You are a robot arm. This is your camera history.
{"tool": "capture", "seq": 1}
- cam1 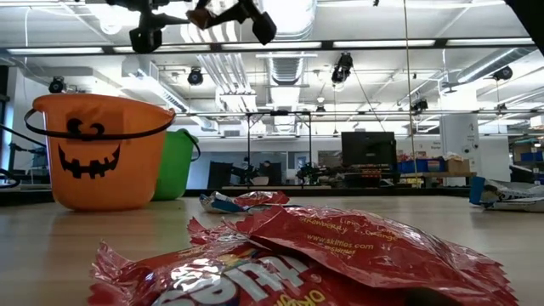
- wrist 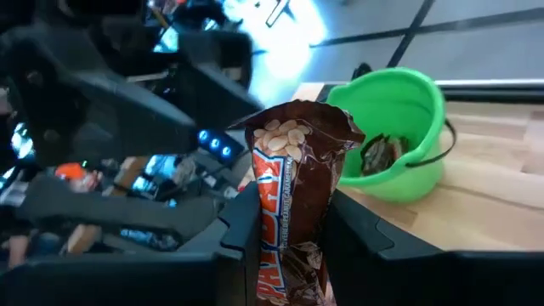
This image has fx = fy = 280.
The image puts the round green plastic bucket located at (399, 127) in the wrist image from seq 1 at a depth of 16.3 inches.
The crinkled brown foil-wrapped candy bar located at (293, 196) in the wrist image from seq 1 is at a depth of 3.0 inches.
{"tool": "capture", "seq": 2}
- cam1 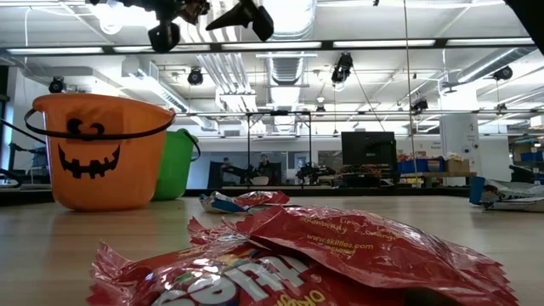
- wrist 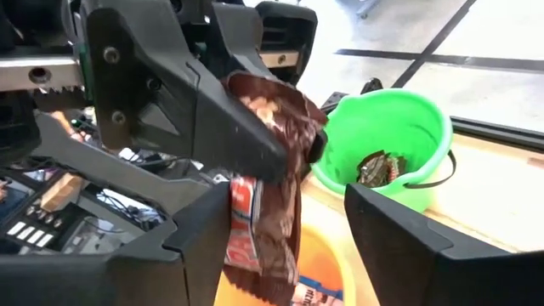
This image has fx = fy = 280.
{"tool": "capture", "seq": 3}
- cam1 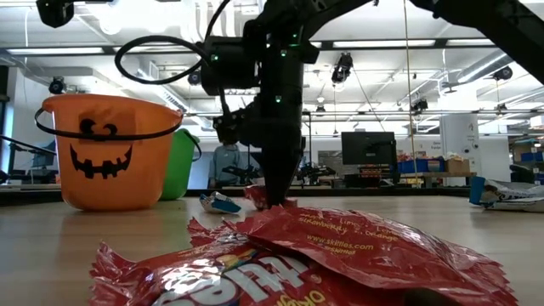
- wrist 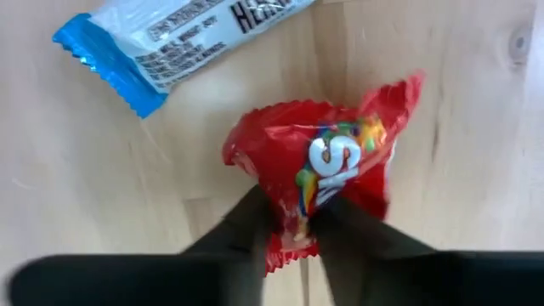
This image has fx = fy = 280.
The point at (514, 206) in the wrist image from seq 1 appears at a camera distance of 12.2 inches.
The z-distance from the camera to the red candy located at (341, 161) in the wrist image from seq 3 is 2.8 inches.
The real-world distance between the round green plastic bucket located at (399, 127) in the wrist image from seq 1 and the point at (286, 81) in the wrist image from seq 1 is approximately 85.3 inches.
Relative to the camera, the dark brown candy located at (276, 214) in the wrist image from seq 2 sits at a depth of 3.6 inches.
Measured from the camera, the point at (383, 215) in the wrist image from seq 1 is 15.8 inches away.
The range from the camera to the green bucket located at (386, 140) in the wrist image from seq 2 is 16.6 inches.
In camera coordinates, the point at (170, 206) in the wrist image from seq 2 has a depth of 16.1 inches.
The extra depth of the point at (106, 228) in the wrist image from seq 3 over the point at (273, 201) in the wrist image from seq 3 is 0.8 inches.
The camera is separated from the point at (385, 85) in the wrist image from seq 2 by 72.0 inches.
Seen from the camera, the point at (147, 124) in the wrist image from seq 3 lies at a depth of 3.5 inches.
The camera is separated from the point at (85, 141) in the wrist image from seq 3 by 3.5 inches.
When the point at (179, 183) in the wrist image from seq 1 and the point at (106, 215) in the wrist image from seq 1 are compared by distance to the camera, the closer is the point at (106, 215) in the wrist image from seq 1.
